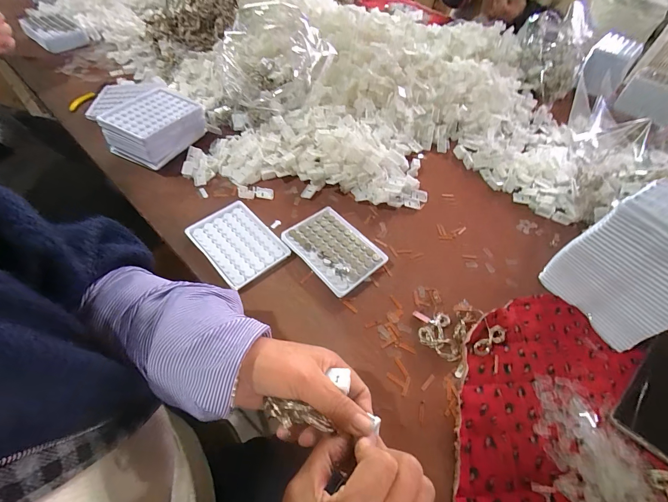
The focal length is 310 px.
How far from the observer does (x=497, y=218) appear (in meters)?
0.536

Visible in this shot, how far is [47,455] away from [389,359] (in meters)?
0.302

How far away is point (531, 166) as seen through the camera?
23.09 inches

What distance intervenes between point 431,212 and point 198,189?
39.4 cm

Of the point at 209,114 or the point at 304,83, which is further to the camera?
the point at 209,114

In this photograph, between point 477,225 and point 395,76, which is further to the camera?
point 395,76

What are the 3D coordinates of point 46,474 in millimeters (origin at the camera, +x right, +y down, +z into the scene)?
(-184, 143, 197)

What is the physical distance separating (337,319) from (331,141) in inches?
12.43

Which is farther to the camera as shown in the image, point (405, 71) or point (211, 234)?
point (405, 71)

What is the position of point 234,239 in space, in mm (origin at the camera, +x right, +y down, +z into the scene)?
(-143, -17, 443)

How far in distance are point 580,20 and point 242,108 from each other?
33.79 inches

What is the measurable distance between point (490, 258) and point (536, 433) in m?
0.234

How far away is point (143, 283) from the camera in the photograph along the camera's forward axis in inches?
11.90

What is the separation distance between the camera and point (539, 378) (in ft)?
1.182

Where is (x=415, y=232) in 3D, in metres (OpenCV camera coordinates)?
(0.131, -0.029, 0.495)

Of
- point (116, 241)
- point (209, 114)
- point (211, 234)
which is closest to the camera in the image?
point (116, 241)

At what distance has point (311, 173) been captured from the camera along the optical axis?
520 millimetres

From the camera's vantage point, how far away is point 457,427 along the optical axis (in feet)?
1.060

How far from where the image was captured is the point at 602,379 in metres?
0.370

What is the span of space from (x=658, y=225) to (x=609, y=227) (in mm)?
40

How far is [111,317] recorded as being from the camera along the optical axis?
28.3 cm

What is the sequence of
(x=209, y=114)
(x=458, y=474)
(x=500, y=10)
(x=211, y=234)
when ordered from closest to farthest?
(x=458, y=474)
(x=211, y=234)
(x=209, y=114)
(x=500, y=10)

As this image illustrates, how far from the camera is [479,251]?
18.93 inches
